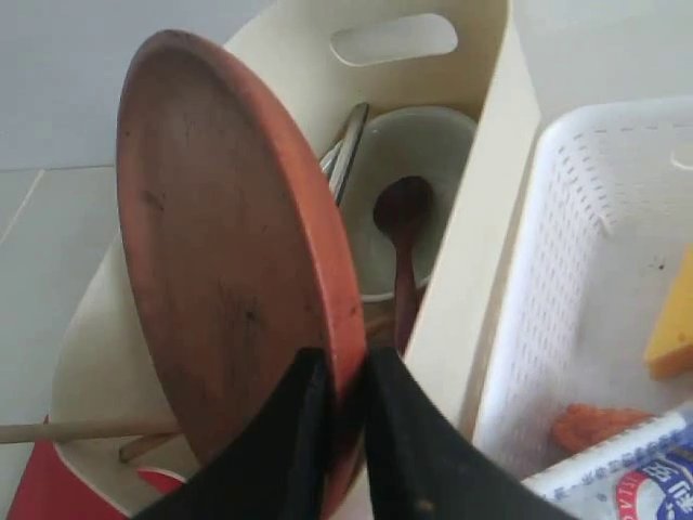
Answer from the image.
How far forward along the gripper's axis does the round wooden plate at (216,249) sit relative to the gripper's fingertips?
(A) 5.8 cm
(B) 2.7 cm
A
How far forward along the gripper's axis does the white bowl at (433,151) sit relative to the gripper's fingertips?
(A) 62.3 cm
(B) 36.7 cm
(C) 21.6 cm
C
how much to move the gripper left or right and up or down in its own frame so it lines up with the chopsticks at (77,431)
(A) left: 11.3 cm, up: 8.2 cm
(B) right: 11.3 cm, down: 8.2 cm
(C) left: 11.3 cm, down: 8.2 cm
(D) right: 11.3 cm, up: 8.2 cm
C
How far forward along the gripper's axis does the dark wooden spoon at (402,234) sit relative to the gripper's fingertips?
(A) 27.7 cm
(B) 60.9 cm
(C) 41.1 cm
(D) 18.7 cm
D
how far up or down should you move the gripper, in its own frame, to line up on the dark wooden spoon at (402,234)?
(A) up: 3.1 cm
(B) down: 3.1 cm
B
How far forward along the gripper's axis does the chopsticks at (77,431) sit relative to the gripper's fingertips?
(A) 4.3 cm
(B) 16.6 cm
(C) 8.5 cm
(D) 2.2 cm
C
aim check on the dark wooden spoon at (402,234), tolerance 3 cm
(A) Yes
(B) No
B
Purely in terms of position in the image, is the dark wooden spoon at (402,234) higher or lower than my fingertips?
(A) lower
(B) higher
B
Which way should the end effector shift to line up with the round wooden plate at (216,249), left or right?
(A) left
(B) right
A
